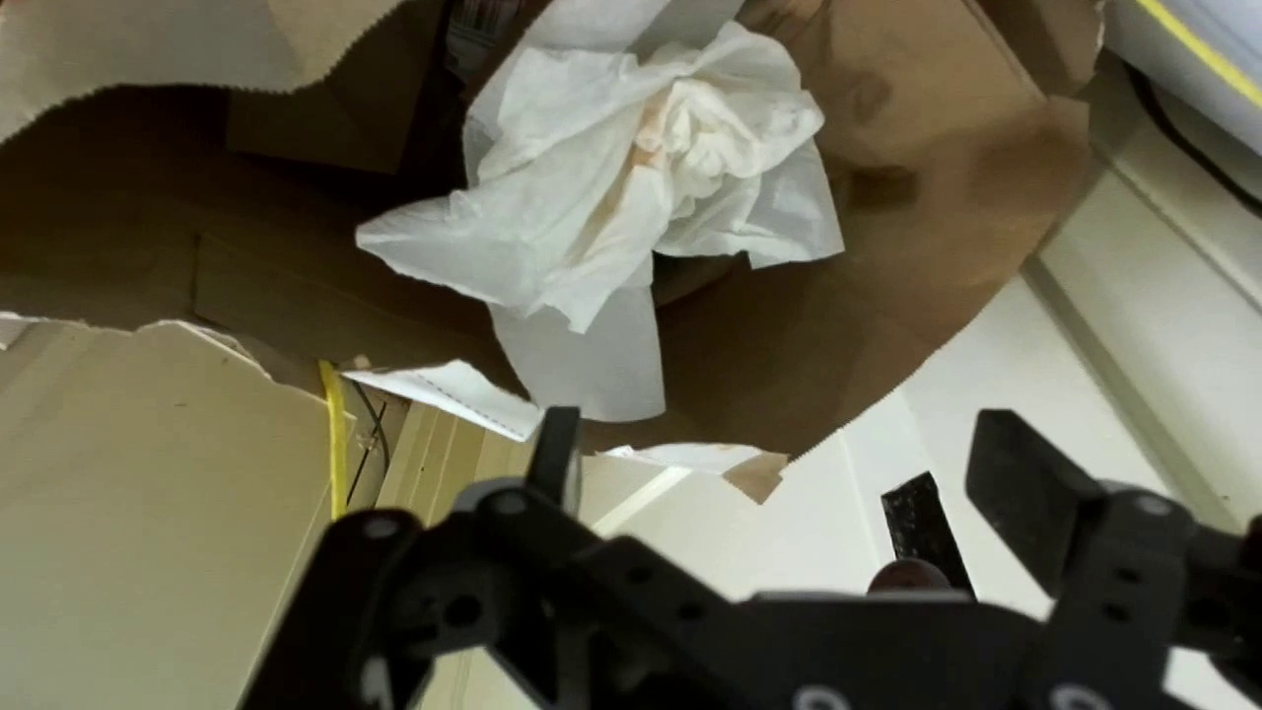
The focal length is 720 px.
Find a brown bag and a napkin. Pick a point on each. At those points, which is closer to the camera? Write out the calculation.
Brown bag: pixel (886, 325), depth ≈ 35.2 cm
Napkin: pixel (631, 197), depth ≈ 24.3 cm
Depths: 24.3 < 35.2
Closer to the camera: napkin
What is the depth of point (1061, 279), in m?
0.385
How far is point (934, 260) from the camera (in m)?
0.351
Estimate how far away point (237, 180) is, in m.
0.273
